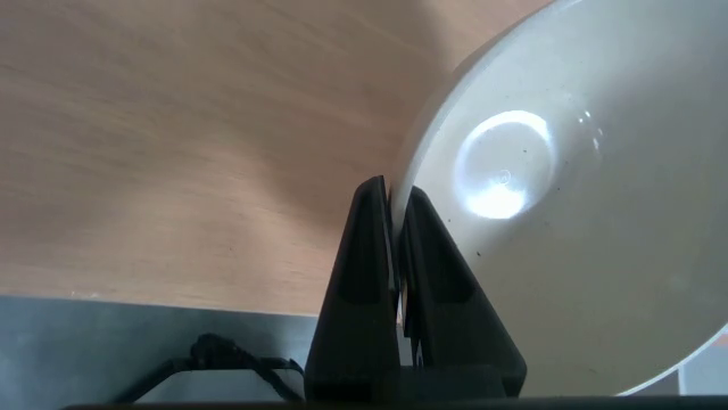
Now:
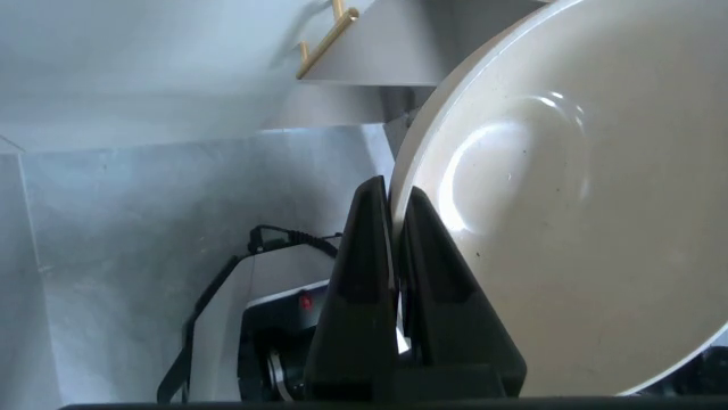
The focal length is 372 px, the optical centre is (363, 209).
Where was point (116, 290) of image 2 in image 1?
[19, 369]
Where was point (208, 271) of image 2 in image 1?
[135, 369]
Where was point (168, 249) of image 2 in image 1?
[101, 336]
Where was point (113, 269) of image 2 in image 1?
[27, 343]
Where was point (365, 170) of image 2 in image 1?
hidden
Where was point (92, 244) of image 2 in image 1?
[16, 311]
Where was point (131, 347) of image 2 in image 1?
out of view
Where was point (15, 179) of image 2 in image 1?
out of view
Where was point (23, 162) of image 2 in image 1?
out of view
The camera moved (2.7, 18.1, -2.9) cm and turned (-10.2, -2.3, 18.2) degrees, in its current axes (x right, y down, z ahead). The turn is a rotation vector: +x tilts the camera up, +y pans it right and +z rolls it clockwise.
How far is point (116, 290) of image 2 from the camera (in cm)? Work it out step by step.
In image 1: (19, 369)
Lens distortion: small
With the camera's turn undone = (19, 369) rotated by (10.2, 2.3, -18.2) degrees = (120, 377)
Disparity in y = 377 - 290 = 87 px
Pixels from centre = 377 - 209 = 168 px
Depth = (focal length * move down - pixels from centre * move ahead) / disparity = (372 * 18.1 - 168 * (-2.9)) / 87 = (6733.2 - (-487.2)) / 87 = 7220.4 / 87 = 83.0 cm
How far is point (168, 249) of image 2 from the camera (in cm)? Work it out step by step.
In image 1: (101, 336)
Lens distortion: small
With the camera's turn undone = (101, 336) rotated by (10.2, 2.3, -18.2) degrees = (175, 330)
Disparity in y = 330 - 249 = 81 px
Pixels from centre = 330 - 209 = 121 px
Depth = (focal length * move down - pixels from centre * move ahead) / disparity = (372 * 18.1 - 121 * (-2.9)) / 81 = (6733.2 - (-350.9)) / 81 = 7084.1 / 81 = 87.5 cm
